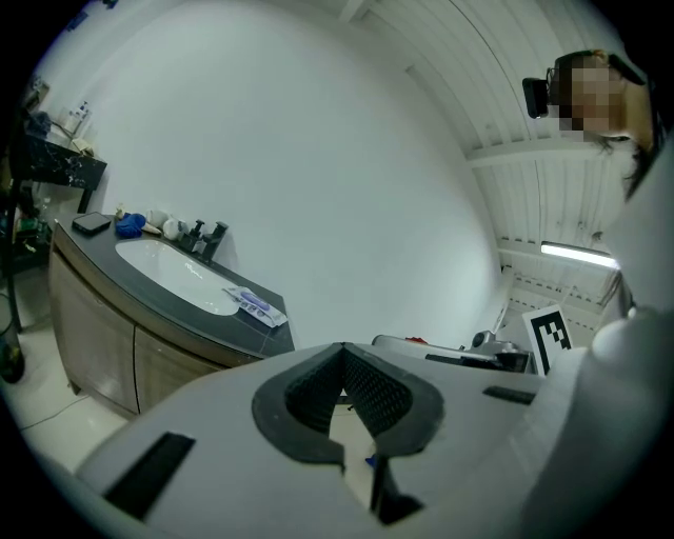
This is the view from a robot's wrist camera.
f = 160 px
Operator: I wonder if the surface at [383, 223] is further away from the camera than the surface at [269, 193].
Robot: Yes
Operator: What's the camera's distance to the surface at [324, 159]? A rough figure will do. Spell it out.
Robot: Seventy-three centimetres
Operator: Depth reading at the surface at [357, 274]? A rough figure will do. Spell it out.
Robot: Ninety-four centimetres
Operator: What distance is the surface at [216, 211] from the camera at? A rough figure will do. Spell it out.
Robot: Fifty-eight centimetres
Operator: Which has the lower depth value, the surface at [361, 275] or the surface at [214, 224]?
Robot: The surface at [214, 224]
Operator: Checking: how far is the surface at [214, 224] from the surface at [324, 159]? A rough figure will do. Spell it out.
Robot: Sixty-two centimetres
